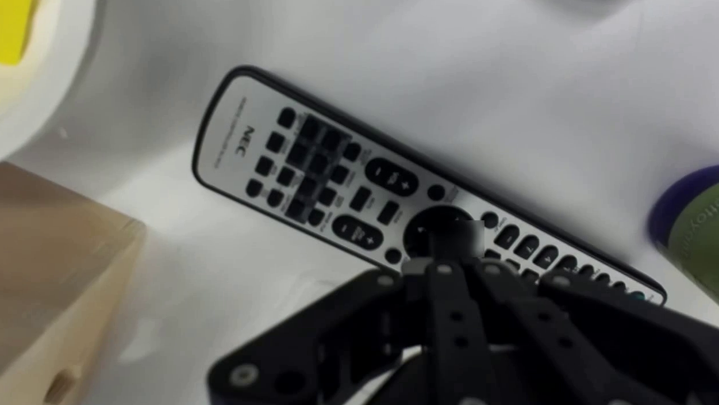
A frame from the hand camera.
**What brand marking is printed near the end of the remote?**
The letters NEC are printed near the end of the remote.

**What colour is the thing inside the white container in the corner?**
Bright yellow

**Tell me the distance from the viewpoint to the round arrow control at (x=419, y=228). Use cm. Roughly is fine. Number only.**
17

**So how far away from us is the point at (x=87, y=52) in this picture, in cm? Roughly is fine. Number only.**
10

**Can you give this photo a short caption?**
Robot gripper over a remote control

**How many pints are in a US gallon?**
Eight pints

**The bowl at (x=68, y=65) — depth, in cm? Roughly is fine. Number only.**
10

